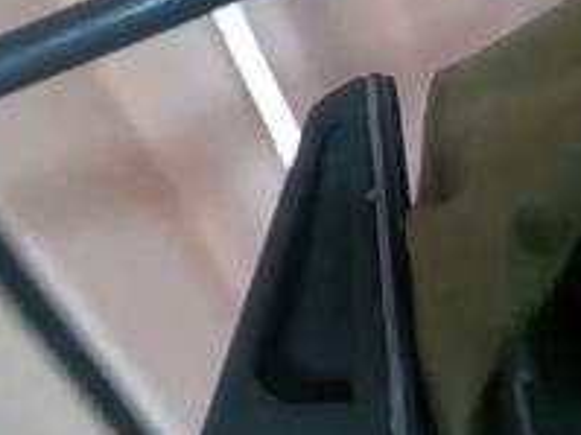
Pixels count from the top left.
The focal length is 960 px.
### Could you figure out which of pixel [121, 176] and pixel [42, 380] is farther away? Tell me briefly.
It's pixel [42, 380].

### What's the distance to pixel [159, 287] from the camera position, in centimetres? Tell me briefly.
Depth: 76.6 cm.

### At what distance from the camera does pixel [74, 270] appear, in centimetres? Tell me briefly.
It's about 74.3 cm away.

